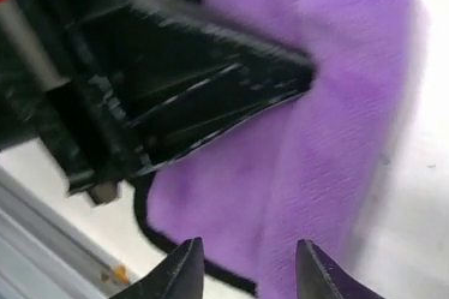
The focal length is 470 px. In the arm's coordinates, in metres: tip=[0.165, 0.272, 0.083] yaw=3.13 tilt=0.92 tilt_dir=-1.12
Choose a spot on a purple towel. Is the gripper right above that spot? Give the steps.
Purple towel: pixel (285, 180)
Spot straight below the gripper: (314, 228)
Offset right in the image: about -0.013 m
Offset up in the image: about 0.020 m
Image right, in the arm's axes = (cos(yaw), sin(yaw)) = (cos(3.13), sin(3.13)) = (-1.000, 0.012)
Image up, in the arm's axes = (-sin(yaw), cos(yaw)) = (-0.012, -1.000)
Move = offset right * image right + offset up * image up = -0.013 * (-1.000, 0.012) + 0.020 * (-0.012, -1.000) = (0.013, -0.020) m
New position = tip + move = (0.165, 0.272) + (0.013, -0.020) = (0.178, 0.252) m
Distance to move = sqrt(0.013^2 + (-0.020)^2) = 0.024 m
Lined up (within 0.02 m)? 0.024 >= 0.02, so no
